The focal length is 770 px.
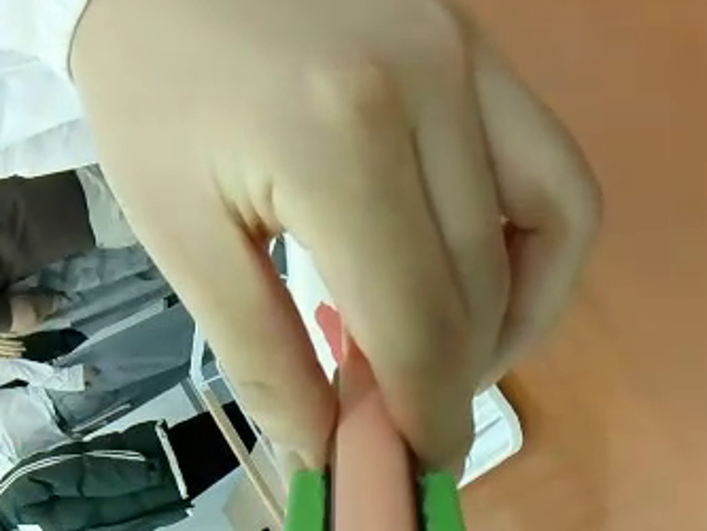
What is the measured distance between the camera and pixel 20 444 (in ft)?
8.960

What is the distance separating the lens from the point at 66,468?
2.613 metres

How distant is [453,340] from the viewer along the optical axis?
167mm

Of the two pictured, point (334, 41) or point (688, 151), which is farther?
point (688, 151)

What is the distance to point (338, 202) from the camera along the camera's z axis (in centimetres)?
16.1

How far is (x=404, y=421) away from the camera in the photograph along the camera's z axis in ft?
0.552

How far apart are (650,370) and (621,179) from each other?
13.8cm

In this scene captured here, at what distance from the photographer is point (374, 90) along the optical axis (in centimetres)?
16.0

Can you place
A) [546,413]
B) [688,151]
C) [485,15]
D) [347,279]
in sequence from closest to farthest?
1. [347,279]
2. [688,151]
3. [485,15]
4. [546,413]

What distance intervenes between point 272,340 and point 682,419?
41.0cm

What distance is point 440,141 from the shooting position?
168 mm

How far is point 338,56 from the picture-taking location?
0.162 meters

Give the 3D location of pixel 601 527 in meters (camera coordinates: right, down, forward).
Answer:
(0.217, 0.229, 0.625)

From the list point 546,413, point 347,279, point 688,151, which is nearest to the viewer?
point 347,279

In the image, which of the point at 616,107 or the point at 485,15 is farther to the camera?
the point at 485,15

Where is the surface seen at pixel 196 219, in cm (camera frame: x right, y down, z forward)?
(-3.7, -1.1, 18.1)

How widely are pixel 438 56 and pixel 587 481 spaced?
0.543 m

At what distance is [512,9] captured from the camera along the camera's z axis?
0.495 m

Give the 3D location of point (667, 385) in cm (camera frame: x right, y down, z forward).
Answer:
(21.6, 8.1, 49.6)

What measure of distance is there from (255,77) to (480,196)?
0.187 ft

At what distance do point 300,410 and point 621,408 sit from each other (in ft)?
1.426

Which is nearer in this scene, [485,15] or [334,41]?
[334,41]

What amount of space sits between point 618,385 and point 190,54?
45.7 cm
